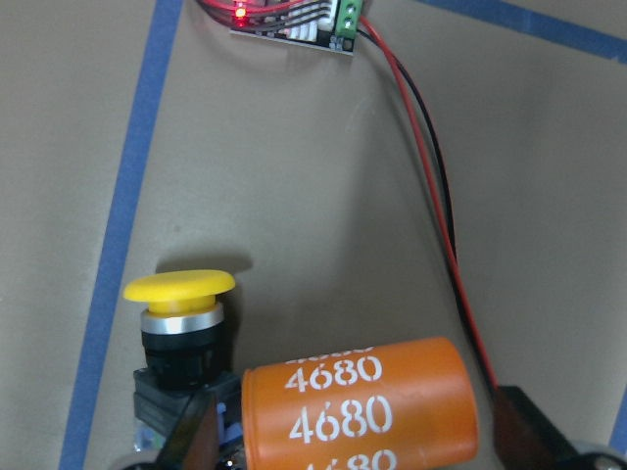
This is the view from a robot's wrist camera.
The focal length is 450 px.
Which is closest to the gripper fingers — the plain orange cylinder or the yellow button? Answer in a sentence.
Answer:
I'd say the plain orange cylinder.
